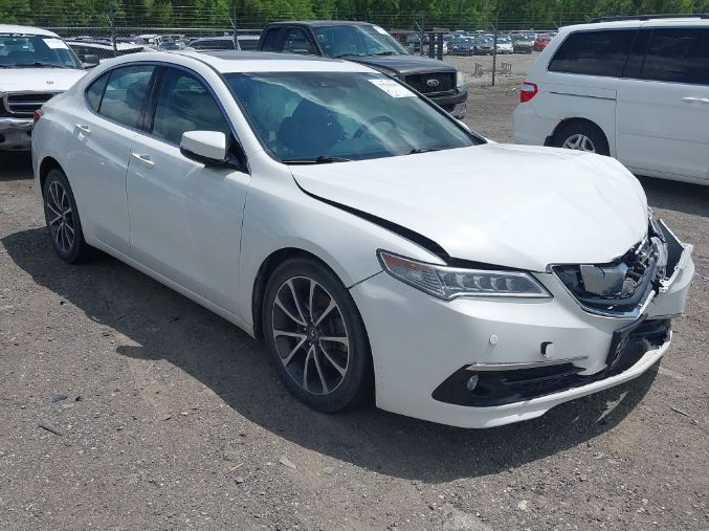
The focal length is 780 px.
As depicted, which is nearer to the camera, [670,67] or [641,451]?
[641,451]

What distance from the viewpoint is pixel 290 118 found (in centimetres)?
428

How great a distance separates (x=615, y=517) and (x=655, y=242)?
150 cm

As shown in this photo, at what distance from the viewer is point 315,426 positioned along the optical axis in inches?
143

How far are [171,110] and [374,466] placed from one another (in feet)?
8.39

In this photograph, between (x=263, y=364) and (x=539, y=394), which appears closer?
(x=539, y=394)

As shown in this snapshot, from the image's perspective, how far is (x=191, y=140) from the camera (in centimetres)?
403

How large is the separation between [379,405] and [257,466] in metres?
0.59

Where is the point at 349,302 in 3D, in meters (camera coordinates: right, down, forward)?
(-0.02, 0.16, 3.38)

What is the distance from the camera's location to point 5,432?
12.0ft

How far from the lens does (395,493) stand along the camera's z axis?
10.4 feet

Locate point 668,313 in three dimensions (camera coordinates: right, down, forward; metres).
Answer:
(1.51, 0.23, 3.75)

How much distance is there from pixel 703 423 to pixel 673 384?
408mm

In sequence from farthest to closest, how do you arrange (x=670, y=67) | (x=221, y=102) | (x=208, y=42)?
(x=208, y=42) > (x=670, y=67) > (x=221, y=102)

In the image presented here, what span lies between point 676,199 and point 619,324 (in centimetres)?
545

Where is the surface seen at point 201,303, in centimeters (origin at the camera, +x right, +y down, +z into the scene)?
(-87, 21, 443)

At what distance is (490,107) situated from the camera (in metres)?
18.0

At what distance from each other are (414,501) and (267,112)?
223 centimetres

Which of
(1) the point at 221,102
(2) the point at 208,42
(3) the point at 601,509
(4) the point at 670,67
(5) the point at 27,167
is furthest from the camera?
(2) the point at 208,42

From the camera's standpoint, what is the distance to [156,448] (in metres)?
3.51

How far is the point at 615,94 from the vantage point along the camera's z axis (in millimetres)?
8358

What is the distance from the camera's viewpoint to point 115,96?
17.4 ft
